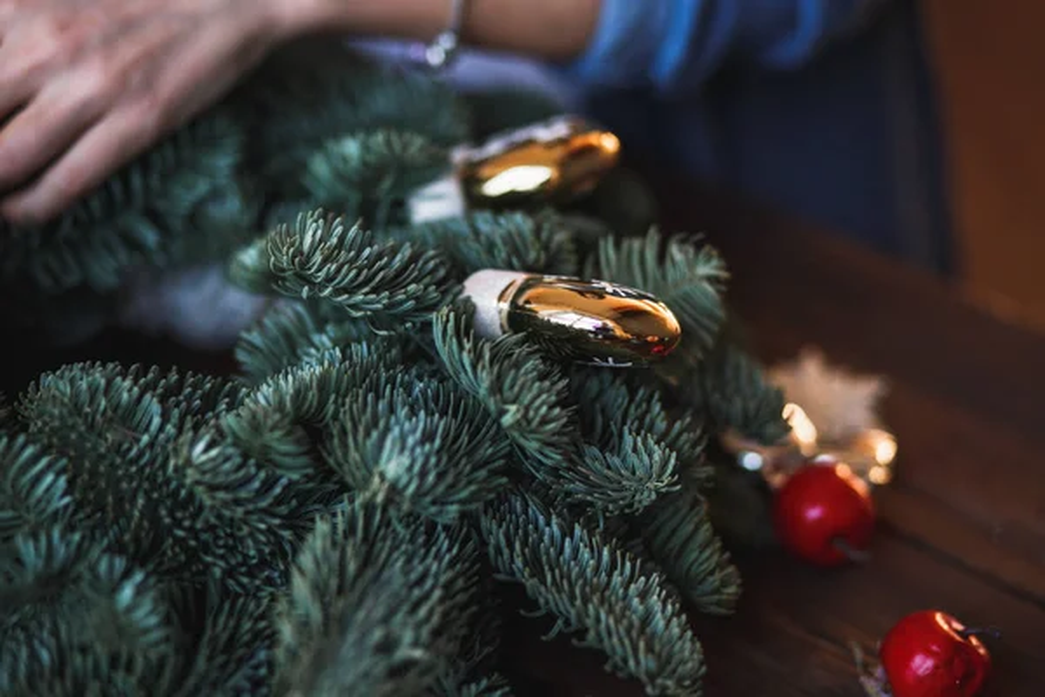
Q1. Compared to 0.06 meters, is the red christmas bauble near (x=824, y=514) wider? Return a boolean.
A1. false

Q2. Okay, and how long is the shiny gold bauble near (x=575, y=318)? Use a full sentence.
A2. At full length, the shiny gold bauble near (x=575, y=318) measures close to 0.054 meters.

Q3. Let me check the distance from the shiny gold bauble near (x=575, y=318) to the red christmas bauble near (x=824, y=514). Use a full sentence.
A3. The shiny gold bauble near (x=575, y=318) and the red christmas bauble near (x=824, y=514) sit about 0.110 meters from each other.

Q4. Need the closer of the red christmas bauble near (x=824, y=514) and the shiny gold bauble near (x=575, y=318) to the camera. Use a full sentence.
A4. Out of the red christmas bauble near (x=824, y=514) and the shiny gold bauble near (x=575, y=318), closest to the camera is the shiny gold bauble.

